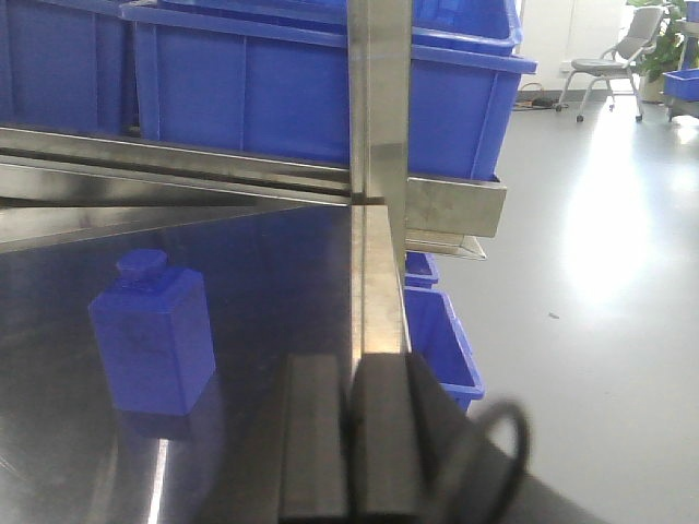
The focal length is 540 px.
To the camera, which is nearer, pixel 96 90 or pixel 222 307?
pixel 222 307

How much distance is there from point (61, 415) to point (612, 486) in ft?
3.828

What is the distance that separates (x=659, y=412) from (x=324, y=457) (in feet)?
4.946

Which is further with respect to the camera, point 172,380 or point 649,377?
point 649,377

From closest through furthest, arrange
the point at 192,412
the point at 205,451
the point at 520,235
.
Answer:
the point at 205,451 < the point at 192,412 < the point at 520,235

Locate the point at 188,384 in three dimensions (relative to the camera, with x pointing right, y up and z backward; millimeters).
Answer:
(-88, -78, -297)

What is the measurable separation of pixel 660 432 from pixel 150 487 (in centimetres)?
134.4

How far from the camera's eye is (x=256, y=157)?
0.629m

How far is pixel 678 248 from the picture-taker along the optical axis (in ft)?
7.124

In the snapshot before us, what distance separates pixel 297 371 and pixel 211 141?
23.19 inches

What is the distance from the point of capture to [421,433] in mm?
89

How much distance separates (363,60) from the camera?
539 millimetres

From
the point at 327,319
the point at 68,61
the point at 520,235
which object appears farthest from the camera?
the point at 520,235

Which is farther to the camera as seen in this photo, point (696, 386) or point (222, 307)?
point (696, 386)

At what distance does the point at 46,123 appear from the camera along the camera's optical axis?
68.5 cm

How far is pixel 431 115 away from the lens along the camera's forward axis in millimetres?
633

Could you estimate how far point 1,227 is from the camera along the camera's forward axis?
0.537 metres

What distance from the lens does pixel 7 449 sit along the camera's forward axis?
270mm

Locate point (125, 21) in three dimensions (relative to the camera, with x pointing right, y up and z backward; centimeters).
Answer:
(-26.8, 26.7, -65.0)

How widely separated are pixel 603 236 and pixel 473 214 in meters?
1.885

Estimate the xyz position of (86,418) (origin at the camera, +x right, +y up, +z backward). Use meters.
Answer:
(-0.140, -0.094, -0.289)

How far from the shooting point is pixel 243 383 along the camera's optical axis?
0.313 m

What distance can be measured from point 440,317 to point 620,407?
56.1cm
